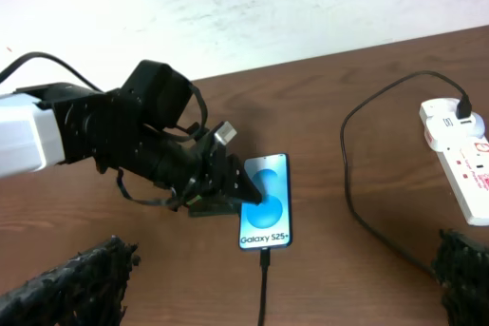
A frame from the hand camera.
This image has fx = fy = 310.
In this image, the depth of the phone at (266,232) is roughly 431 millimeters.
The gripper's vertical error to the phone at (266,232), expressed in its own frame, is 207 millimeters down.
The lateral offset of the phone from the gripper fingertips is 15 millimeters left.
